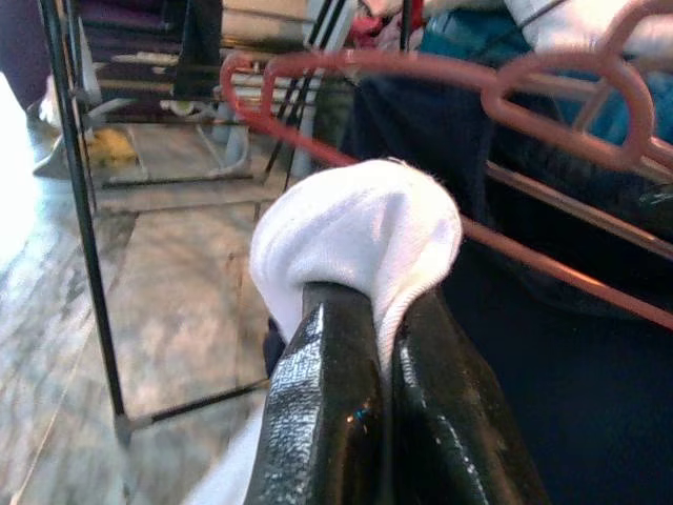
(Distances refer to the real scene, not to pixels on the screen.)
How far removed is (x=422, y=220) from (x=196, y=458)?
80.2 cm

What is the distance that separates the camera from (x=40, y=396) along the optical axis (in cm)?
75.6

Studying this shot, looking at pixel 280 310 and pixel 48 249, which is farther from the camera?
pixel 48 249

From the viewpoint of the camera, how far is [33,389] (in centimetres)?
76.2

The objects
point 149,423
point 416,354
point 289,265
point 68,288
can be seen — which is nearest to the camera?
point 416,354

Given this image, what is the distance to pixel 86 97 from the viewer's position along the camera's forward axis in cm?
56.6

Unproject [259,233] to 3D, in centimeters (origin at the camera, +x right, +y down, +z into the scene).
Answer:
(-1.8, -0.4, 9.4)

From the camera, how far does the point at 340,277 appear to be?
0.08 m

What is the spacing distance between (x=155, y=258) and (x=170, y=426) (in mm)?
447

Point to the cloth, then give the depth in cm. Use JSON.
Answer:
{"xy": [357, 227], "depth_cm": 7.5}

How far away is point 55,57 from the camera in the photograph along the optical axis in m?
0.55

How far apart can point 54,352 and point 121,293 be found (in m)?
0.18

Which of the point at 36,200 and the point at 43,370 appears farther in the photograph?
the point at 36,200

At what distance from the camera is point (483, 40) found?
39.30 inches

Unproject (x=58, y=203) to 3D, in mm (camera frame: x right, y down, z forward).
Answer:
(-748, -126, 1129)

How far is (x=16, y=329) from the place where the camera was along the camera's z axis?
83.8cm

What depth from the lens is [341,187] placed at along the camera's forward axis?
7.7cm

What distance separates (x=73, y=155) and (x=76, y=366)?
1.456 ft
